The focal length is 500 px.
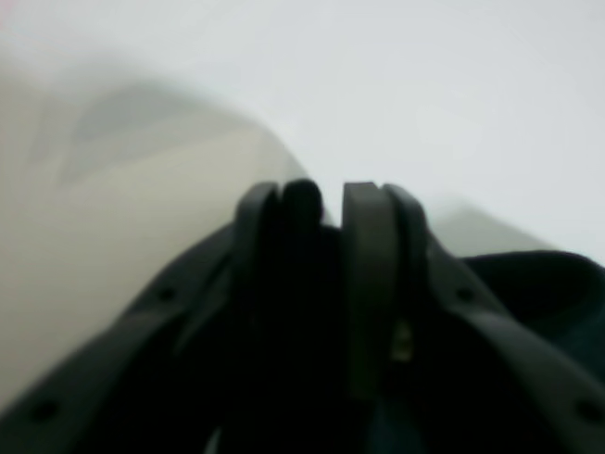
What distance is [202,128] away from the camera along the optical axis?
0.118m

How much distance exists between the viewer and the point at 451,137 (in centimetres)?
13.4

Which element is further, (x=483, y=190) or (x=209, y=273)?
(x=483, y=190)

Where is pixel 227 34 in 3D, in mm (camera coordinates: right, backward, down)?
(-18, -122, -46)

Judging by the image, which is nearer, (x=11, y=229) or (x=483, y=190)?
(x=11, y=229)

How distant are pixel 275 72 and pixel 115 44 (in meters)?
0.036

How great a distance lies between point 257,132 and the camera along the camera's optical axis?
0.121 m

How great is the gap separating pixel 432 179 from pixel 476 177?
1.3 cm

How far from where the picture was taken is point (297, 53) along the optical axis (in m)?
0.126

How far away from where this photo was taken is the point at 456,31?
0.454ft

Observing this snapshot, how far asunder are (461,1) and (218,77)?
73 mm

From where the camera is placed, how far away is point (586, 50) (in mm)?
149

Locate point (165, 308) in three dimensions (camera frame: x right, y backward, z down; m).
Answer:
(-0.023, -0.084, 0.013)

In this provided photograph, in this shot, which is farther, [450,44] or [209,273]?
[450,44]

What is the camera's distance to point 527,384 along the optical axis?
6.4 centimetres

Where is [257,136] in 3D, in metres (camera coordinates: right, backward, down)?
(-0.011, -0.121, -0.021)

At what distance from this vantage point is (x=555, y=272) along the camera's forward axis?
0.431 ft

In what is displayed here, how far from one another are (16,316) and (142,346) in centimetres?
4.6

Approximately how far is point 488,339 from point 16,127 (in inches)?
3.99

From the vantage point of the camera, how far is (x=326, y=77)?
127 millimetres
